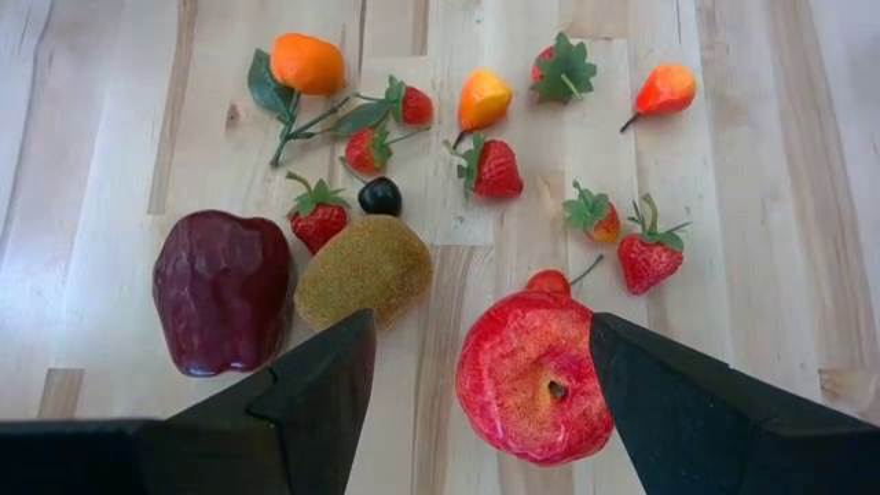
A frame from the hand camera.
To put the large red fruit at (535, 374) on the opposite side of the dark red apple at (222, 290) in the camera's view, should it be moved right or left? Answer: left
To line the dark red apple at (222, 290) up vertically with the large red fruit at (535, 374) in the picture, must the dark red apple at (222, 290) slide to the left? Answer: no
